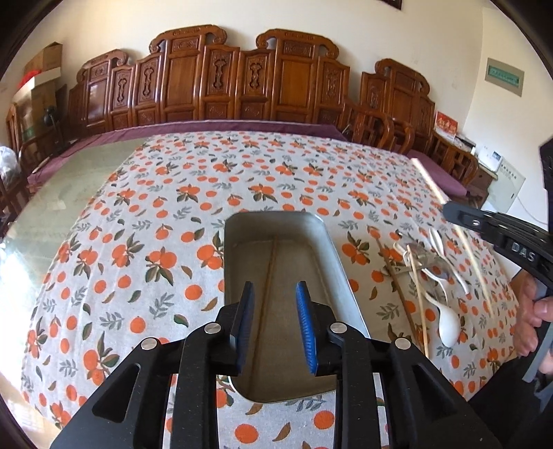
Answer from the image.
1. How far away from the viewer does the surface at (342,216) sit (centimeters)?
37.1 cm
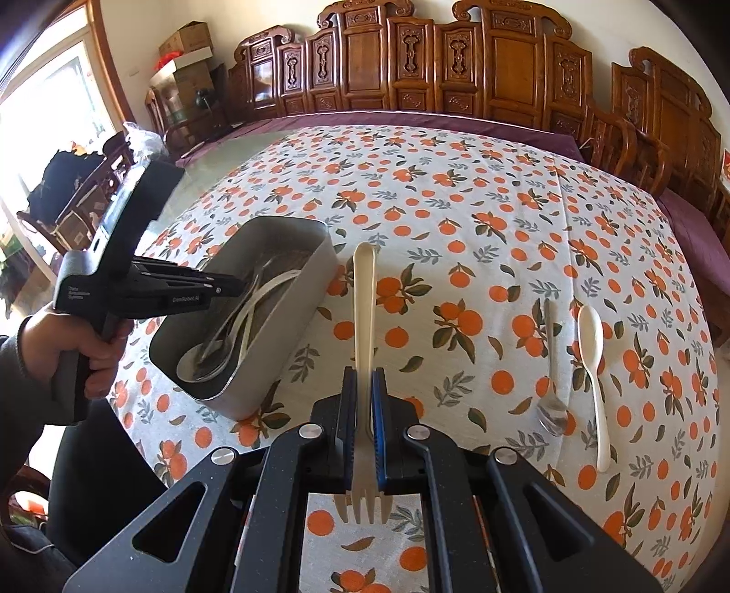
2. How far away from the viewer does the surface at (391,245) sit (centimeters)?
32.6 cm
